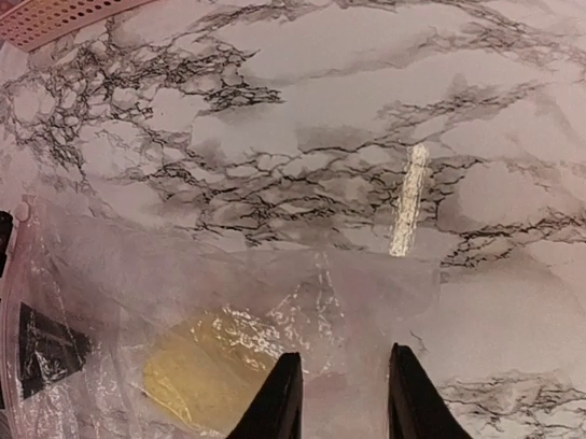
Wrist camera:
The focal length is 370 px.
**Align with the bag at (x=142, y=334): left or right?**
left

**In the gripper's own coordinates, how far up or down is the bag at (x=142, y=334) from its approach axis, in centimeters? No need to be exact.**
down by 13

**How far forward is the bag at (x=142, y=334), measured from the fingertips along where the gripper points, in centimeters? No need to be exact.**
10

